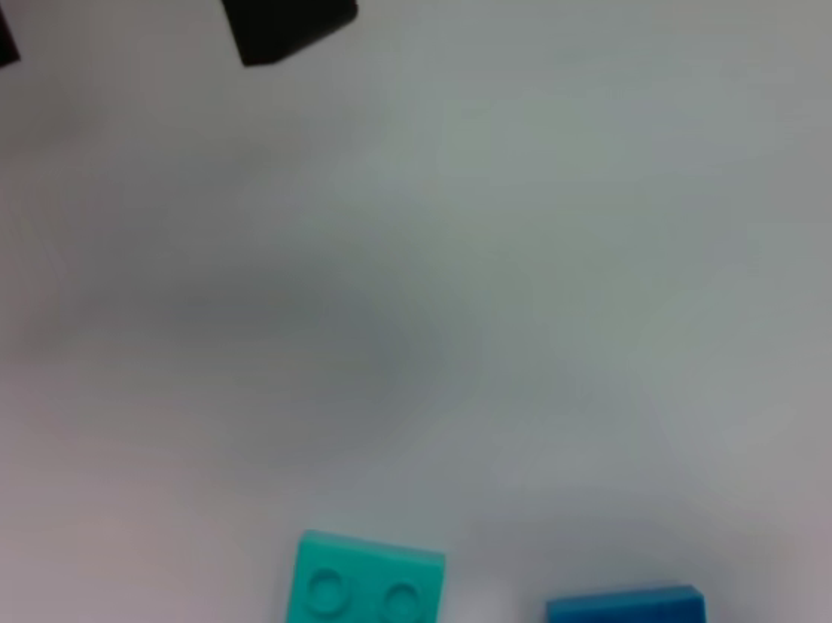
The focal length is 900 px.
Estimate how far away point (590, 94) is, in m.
0.206
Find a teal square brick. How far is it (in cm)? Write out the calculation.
Position in the image: (347, 579)
Edge pixels: (294, 575), (439, 599)
Size in the image = √((439 - 294)² + (599 - 575)²) = 147 px
Actual size ≈ 3.1 cm
Distance = focal length × actual size / size in the image = 900 × 3.1 / 147 = 19.0 cm
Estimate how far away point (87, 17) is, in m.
0.213
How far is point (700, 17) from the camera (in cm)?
20.7
